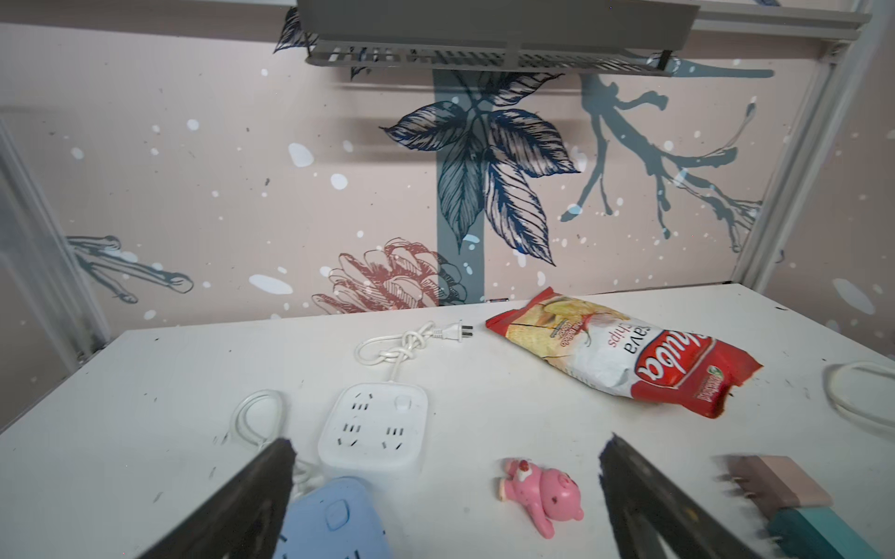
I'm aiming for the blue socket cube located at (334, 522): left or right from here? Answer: Left.
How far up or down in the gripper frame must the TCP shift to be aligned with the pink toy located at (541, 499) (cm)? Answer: 18.3cm down.
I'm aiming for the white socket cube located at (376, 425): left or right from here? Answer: Left.
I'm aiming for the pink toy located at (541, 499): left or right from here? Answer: Right.
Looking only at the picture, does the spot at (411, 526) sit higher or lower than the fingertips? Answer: Lower.
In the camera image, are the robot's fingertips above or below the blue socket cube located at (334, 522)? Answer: Above.
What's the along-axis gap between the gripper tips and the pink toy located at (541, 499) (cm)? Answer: ~8.9cm.
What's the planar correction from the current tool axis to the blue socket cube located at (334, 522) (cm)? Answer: 8.0cm left, 17.0cm down.
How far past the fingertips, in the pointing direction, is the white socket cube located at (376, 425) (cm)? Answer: ~15.2cm.
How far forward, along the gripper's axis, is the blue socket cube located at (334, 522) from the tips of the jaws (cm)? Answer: ~6.9cm.
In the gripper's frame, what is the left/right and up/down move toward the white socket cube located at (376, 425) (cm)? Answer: 6.5cm left, 17.5cm down.
